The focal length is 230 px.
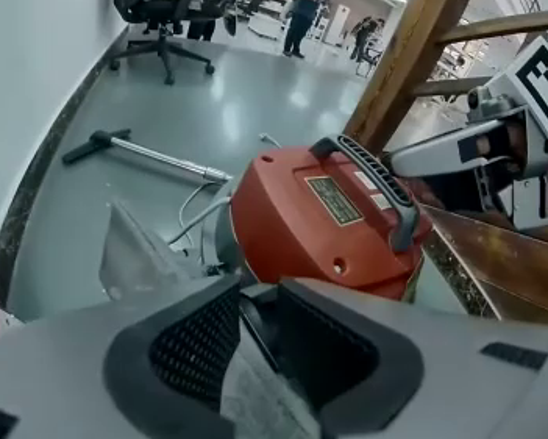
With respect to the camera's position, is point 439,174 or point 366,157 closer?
point 439,174

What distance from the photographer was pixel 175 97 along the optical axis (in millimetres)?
1051

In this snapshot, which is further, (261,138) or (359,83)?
(359,83)

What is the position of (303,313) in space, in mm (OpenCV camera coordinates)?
(13, 40, 102)

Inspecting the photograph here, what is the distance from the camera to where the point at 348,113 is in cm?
173.0

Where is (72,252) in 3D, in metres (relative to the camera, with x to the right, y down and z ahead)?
(-0.478, 0.103, 0.468)

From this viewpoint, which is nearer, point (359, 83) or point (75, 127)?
point (75, 127)

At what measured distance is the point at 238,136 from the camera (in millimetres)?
1004

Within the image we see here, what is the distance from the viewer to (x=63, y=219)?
495 millimetres

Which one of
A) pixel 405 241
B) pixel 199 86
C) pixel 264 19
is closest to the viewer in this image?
pixel 405 241

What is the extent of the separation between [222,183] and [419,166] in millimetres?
617

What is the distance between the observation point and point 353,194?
246mm

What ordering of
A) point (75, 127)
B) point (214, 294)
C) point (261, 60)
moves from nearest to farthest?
point (214, 294) → point (75, 127) → point (261, 60)

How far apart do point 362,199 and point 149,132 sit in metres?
0.892

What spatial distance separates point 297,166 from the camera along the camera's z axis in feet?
0.768

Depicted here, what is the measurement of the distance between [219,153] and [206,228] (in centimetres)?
67.0

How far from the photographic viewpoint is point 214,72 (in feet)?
4.648

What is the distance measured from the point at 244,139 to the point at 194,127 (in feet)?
0.762

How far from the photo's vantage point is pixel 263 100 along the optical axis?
1343 millimetres

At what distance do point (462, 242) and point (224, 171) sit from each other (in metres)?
0.948

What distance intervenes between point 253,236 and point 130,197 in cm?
57.1

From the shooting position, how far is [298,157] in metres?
0.248

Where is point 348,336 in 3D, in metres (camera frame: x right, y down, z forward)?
(0.026, 0.041, 0.080)
